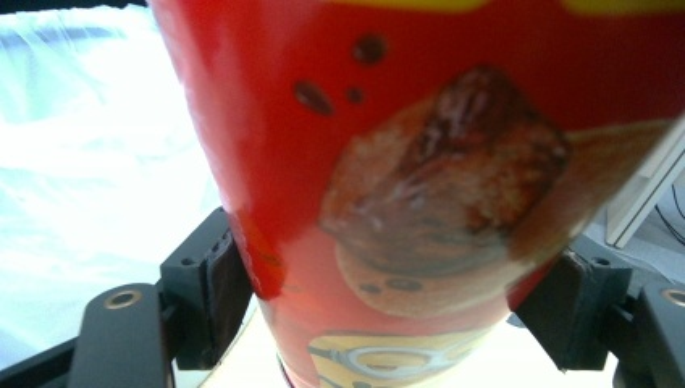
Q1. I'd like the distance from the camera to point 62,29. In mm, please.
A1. 259 millimeters.

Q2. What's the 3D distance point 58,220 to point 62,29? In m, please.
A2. 0.21 meters.

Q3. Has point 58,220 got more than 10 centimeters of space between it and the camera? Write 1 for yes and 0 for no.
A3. 1

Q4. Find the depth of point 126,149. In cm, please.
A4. 14 centimeters.

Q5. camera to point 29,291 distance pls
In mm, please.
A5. 139 millimeters.

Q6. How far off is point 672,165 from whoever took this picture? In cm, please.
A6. 118 centimeters.

